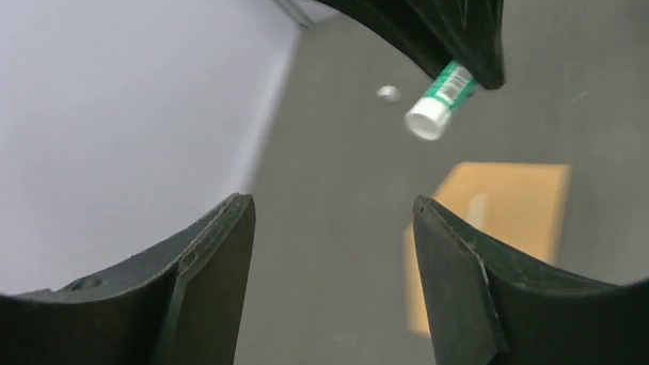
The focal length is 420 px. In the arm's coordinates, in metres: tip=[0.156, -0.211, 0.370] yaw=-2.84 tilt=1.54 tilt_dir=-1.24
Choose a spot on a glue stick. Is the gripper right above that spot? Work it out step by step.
Glue stick: at (428, 117)
Going straight down, the gripper lands at: (602, 359)
Offset right in the image ≈ 0.022 m, after correcting for the viewing angle (in raw pixels, the point is left of the landing spot)
Offset up in the image ≈ 0.059 m
Image right, in the arm's axes = (cos(yaw), sin(yaw)) = (cos(-2.84), sin(-2.84)) = (-0.955, -0.297)
Image up, in the arm's axes = (-sin(yaw), cos(yaw)) = (0.297, -0.955)
Move = offset right × image right + offset up × image up = 0.022 × (-0.955, -0.297) + 0.059 × (0.297, -0.955) = (-0.003, -0.063) m
New position = tip + move = (0.156, -0.211) + (-0.003, -0.063) = (0.153, -0.274) m
Length of the move = √((-0.003)² + (-0.063)²) = 0.063 m
Lined up (within 0.02 m)? 0.063 ≥ 0.02, so no
